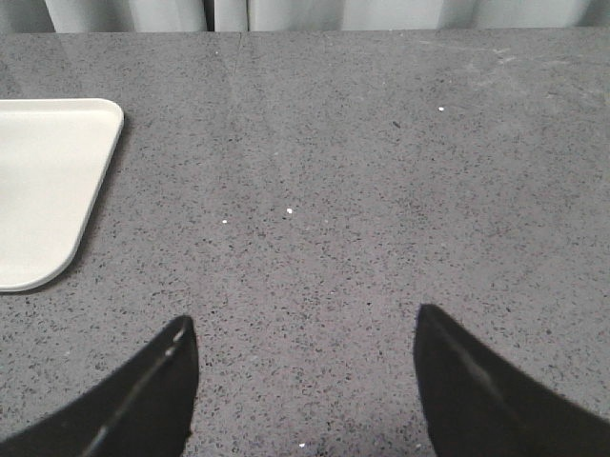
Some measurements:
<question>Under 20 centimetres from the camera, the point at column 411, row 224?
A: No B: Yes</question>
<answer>A</answer>
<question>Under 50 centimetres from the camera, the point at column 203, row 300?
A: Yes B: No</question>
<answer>A</answer>
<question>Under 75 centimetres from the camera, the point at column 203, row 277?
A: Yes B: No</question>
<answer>A</answer>
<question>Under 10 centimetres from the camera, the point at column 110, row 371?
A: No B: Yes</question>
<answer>A</answer>
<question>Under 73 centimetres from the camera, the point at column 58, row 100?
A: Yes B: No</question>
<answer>A</answer>
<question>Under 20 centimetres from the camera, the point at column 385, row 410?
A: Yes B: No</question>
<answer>B</answer>
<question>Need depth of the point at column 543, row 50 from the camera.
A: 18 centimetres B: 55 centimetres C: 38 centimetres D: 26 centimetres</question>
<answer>B</answer>
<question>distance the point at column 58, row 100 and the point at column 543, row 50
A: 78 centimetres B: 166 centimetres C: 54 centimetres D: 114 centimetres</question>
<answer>C</answer>
